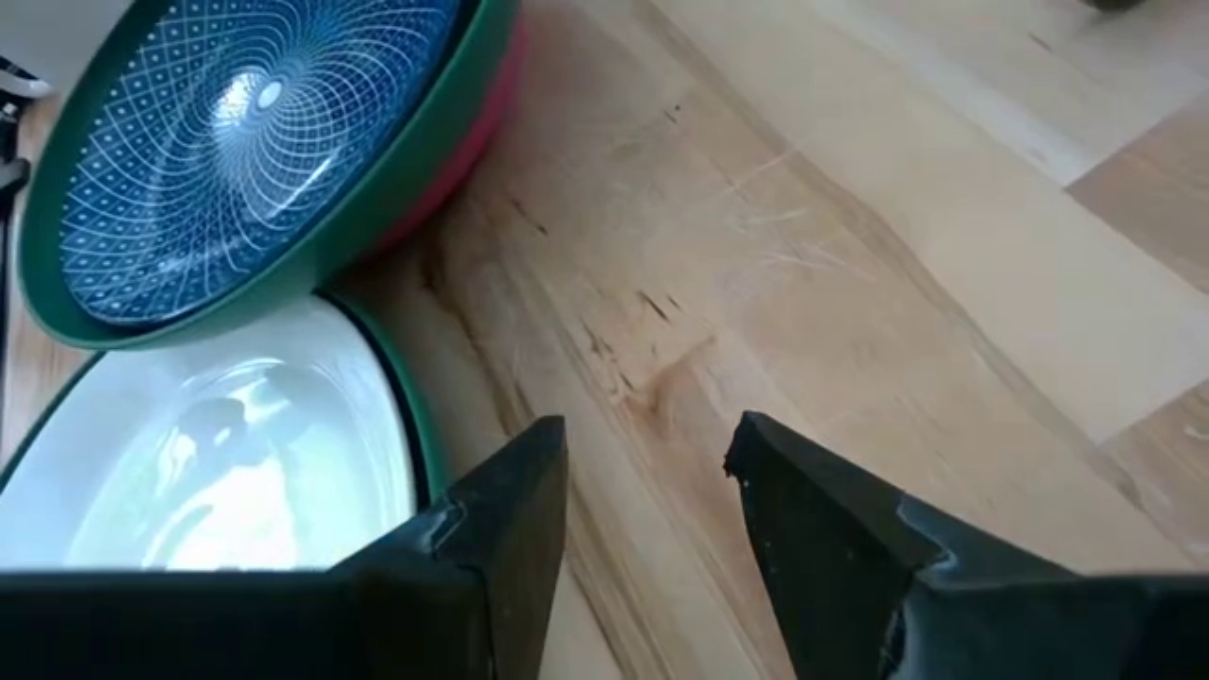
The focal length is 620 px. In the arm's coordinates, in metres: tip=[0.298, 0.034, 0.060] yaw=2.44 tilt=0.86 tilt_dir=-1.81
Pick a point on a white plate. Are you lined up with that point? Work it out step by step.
White plate: pixel (216, 459)
Spot straight below the gripper: (759, 490)
Gap right in the image ≈ -0.211 m
Gap up in the image ≈ 0.020 m
Image right, in the arm's axes = (cos(yaw), sin(yaw)) = (cos(2.44), sin(2.44)) = (-0.764, 0.645)
Image up, in the arm's axes = (-sin(yaw), cos(yaw)) = (-0.645, -0.764)
Move = gap right * image right + gap up * image up = -0.211 * (-0.764, 0.645) + 0.020 * (-0.645, -0.764) = (0.148, -0.151) m
Target = tip + move = (0.298, 0.034) + (0.148, -0.151) = (0.446, -0.117) m
Length of the move = sqrt(0.148^2 + (-0.151)^2) = 0.211 m
Lined up (within 0.02 m)? 0.211 >= 0.02, so no
